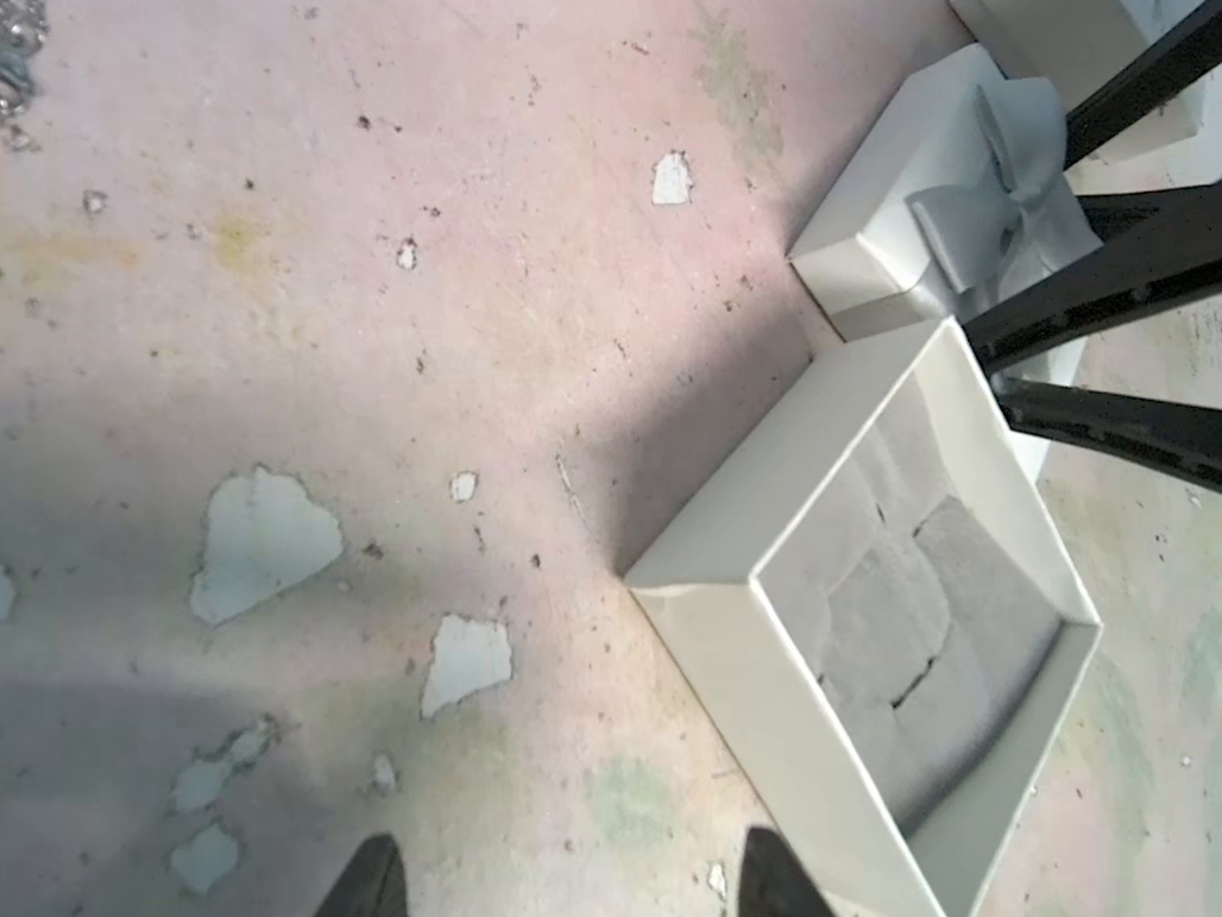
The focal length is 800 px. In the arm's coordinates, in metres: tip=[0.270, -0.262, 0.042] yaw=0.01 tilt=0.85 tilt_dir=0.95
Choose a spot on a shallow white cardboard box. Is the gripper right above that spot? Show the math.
Shallow white cardboard box: at (915, 875)
Spot straight below the gripper: (463, 785)
Gap right in the picture ~ 0.063 m
Gap up in the picture ~ -0.015 m
Picture right, in the arm's axes = (cos(yaw), sin(yaw)) = (cos(0.01), sin(0.01)) = (1.000, 0.010)
Picture up, in the arm's axes = (-sin(yaw), cos(yaw)) = (-0.010, 1.000)
Move = gap right * picture right + gap up * picture up = 0.063 * (1.000, 0.010) + (-0.015) * (-0.010, 1.000) = (0.063, -0.014) m
Target = tip + move = (0.270, -0.262) + (0.063, -0.014) = (0.333, -0.276) m
Length of the move = sqrt(0.063**2 + (-0.014)**2) = 0.065 m
Lined up (within 0.02 m)? 0.065 >= 0.02, so no
